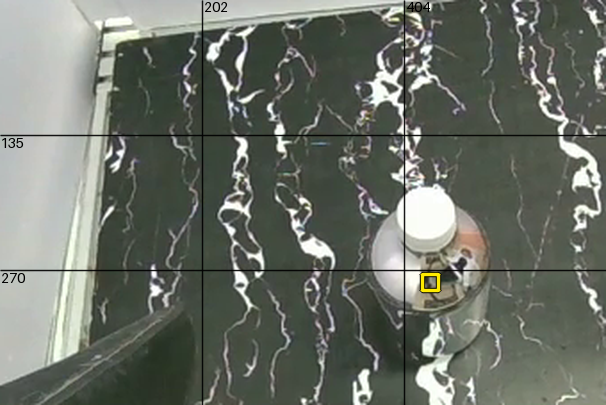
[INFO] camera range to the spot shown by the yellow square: 39.8 cm
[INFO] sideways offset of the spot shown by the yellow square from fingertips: 1.4 cm right
